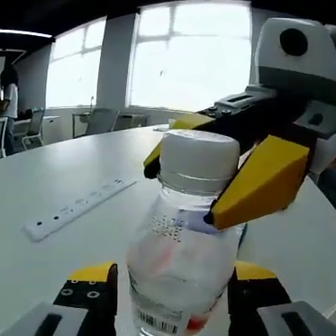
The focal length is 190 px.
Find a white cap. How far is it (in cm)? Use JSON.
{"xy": [200, 155], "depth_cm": 6.7}
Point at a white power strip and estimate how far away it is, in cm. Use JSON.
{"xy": [73, 208], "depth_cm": 32.1}
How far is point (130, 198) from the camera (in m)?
0.39
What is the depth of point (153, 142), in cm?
96.0
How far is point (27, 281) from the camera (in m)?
0.15
